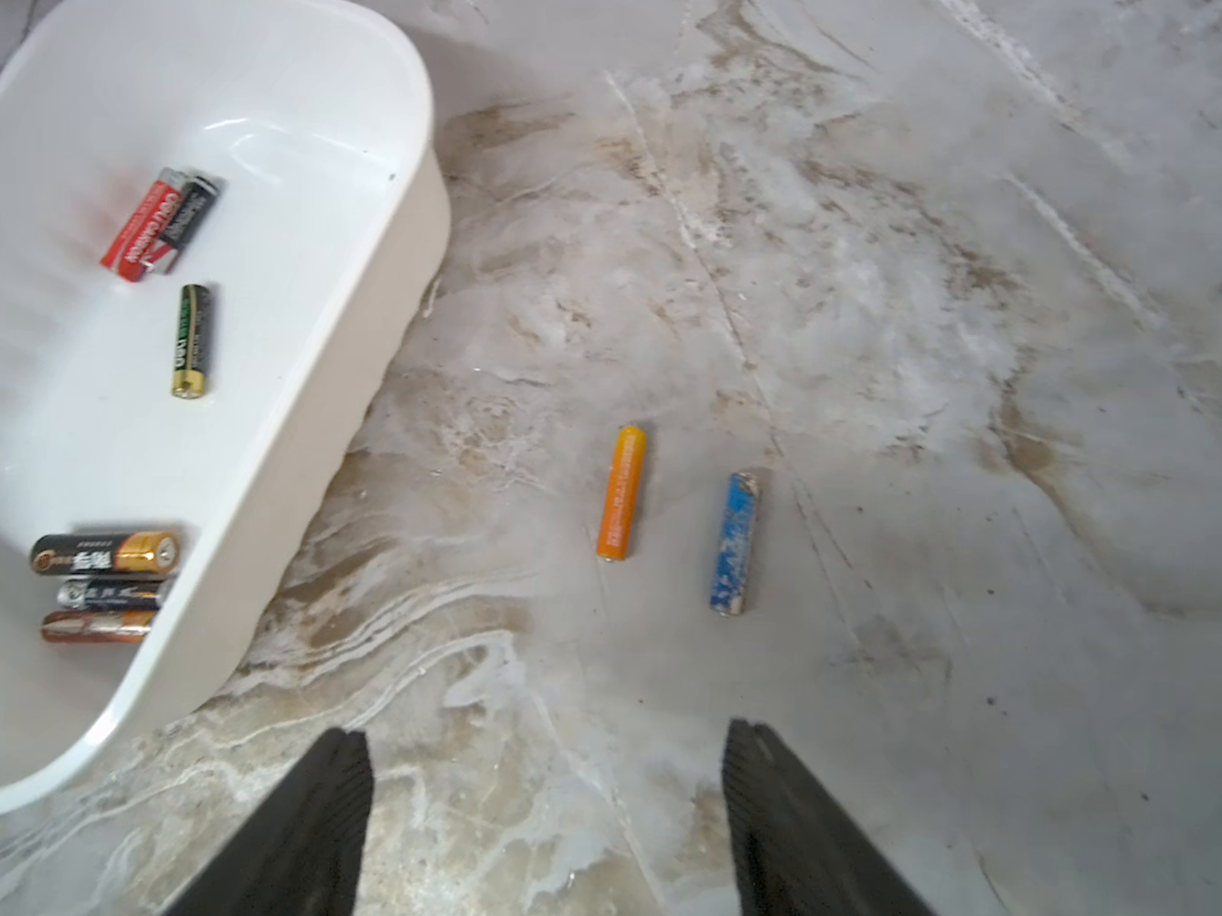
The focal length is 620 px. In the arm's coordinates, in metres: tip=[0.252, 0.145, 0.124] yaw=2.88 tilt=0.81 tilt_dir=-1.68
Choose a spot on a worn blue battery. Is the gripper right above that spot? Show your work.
Worn blue battery: pixel (740, 495)
Spot straight below the gripper: (602, 694)
Offset right in the picture: about 0.047 m
Offset up in the picture: about 0.058 m
Picture right, in the arm's axes = (cos(yaw), sin(yaw)) = (cos(2.88), sin(2.88)) = (-0.966, 0.259)
Picture up, in the arm's axes = (-sin(yaw), cos(yaw)) = (-0.259, -0.966)
Move = offset right * picture right + offset up * picture up = 0.047 * (-0.966, 0.259) + 0.058 * (-0.259, -0.966) = (-0.060, -0.044) m
New position = tip + move = (0.252, 0.145) + (-0.060, -0.044) = (0.192, 0.101) m
Distance to move = sqrt((-0.060)^2 + (-0.044)^2) = 0.074 m
Lined up (within 0.02 m)? 0.074 >= 0.02, so no
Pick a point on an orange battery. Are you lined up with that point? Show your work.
Orange battery: pixel (631, 442)
Spot straight below the gripper: (602, 694)
Offset right in the picture: about 0.012 m
Offset up in the picture: about 0.076 m
Picture right, in the arm's axes = (cos(yaw), sin(yaw)) = (cos(2.88), sin(2.88)) = (-0.966, 0.259)
Picture up, in the arm's axes = (-sin(yaw), cos(yaw)) = (-0.259, -0.966)
Move = offset right * picture right + offset up * picture up = 0.012 * (-0.966, 0.259) + 0.076 * (-0.259, -0.966) = (-0.031, -0.070) m
New position = tip + move = (0.252, 0.145) + (-0.031, -0.070) = (0.221, 0.075) m
Distance to move = sqrt((-0.031)^2 + (-0.070)^2) = 0.077 m
Lined up (within 0.02 m)? 0.077 >= 0.02, so no
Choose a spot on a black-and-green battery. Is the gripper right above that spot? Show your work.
Black-and-green battery: pixel (198, 298)
Spot straight below the gripper: (602, 694)
Offset right in the picture: about -0.162 m
Offset up in the picture: about 0.137 m
Picture right, in the arm's axes = (cos(yaw), sin(yaw)) = (cos(2.88), sin(2.88)) = (-0.966, 0.259)
Picture up, in the arm's axes = (-sin(yaw), cos(yaw)) = (-0.259, -0.966)
Move = offset right * picture right + offset up * picture up = -0.162 * (-0.966, 0.259) + 0.137 * (-0.259, -0.966) = (0.121, -0.174) m
New position = tip + move = (0.252, 0.145) + (0.121, -0.174) = (0.373, -0.029) m
Distance to move = sqrt(0.121^2 + (-0.174)^2) = 0.212 m
Lined up (within 0.02 m)? 0.212 >= 0.02, so no
